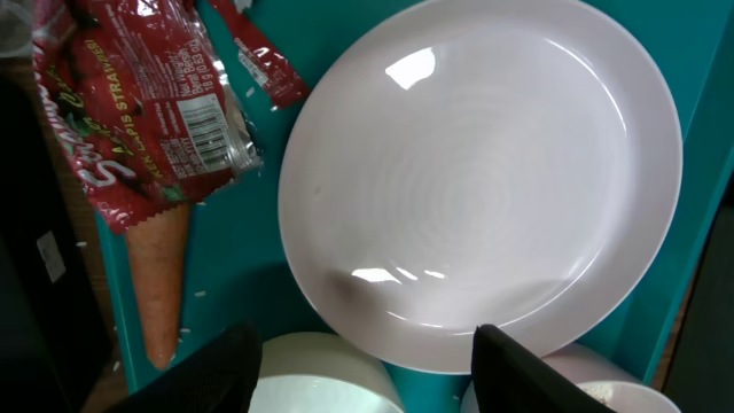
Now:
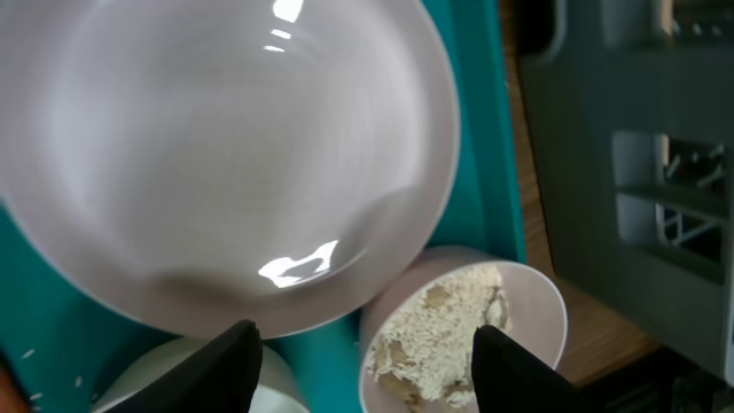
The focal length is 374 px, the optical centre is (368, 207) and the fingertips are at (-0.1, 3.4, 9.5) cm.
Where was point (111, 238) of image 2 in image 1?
[322, 227]
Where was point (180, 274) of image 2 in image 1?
[349, 280]
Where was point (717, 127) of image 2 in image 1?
out of view
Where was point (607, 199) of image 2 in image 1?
out of view
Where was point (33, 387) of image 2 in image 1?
[188, 322]
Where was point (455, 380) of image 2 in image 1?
out of view
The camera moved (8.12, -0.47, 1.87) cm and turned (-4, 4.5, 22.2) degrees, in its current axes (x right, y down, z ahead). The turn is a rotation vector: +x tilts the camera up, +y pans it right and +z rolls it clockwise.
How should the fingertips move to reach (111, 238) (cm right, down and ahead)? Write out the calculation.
Same point in image 1: (322, 227)
Lens distortion: small
With the camera's turn undone = (322, 227) rotated by (4, -4.5, -22.2) degrees = (299, 223)
Disparity in x = 299 − 111 = 188 px
Pixels from centre = 299 − 368 = -69 px
Depth = (focal length × move right − pixels from centre × move ahead) / disparity = (374 × 8.12 − (-69) × 1.87) / 188 = (3036.88 − (-129.03)) / 188 = 3165.91 / 188 = 16.8 cm
Right of the camera ≈ -11.7 cm
Down from the camera ≈ 1.4 cm
From the fingertips = (right, down, depth) − fingertips = (-11.7, 1.4, 16.8) − (-0.1, 3.4, 9.5) = (-11.6, -2.0, 7.3) cm
Is that point where the fingertips would close? no
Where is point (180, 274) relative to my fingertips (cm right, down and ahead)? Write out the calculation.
Same point in image 1: (349, 280)
Lens distortion: small
With the camera's turn undone = (349, 280) rotated by (4, -4.5, -22.2) degrees = (344, 261)
Disparity in x = 344 − 180 = 164 px
Pixels from centre = 344 − 368 = -24 px
Depth = (focal length × move right − pixels from centre × move ahead) / disparity = (374 × 8.12 − (-24) × 1.87) / 164 = (3036.88 − (-44.88)) / 164 = 3081.76 / 164 = 18.8 cm
Right of the camera = (x − centre x) × depth / focal length = (180 − 368) × 18.8 / 374 = -9.5 cm
Down from the camera = (y − centre y) × depth / focal length = (274 − 207) × 18.8 / 374 = 3.4 cm
From the fingertips = (right, down, depth) − fingertips = (-9.5, 3.4, 18.8) − (-0.1, 3.4, 9.5) = (-9.4, 0.0, 9.3) cm
Is that point where the fingertips would close? no
